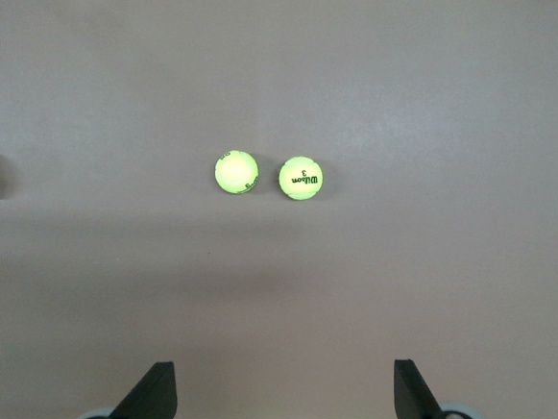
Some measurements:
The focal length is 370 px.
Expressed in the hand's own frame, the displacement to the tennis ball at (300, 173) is 1 mm right, 101 mm up and 414 mm forward.
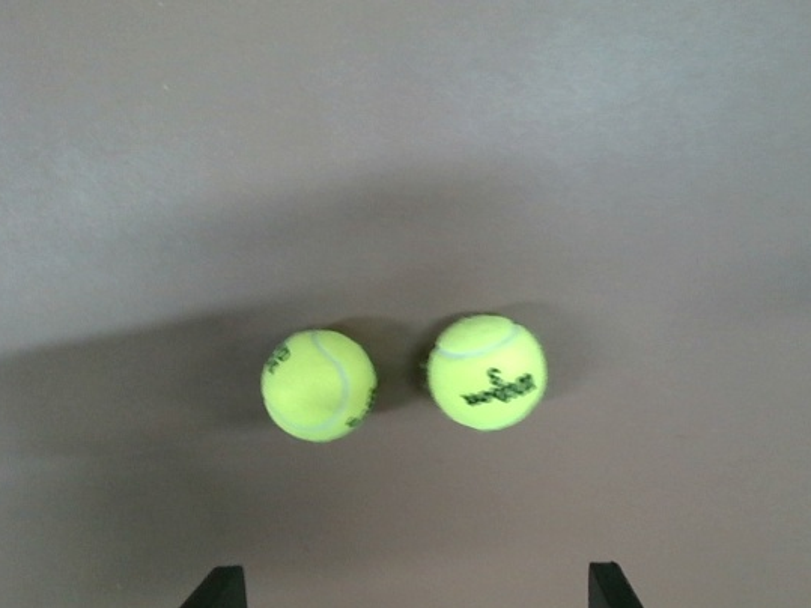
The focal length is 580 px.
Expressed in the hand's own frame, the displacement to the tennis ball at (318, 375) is 65 mm left, 34 mm up and 169 mm forward.
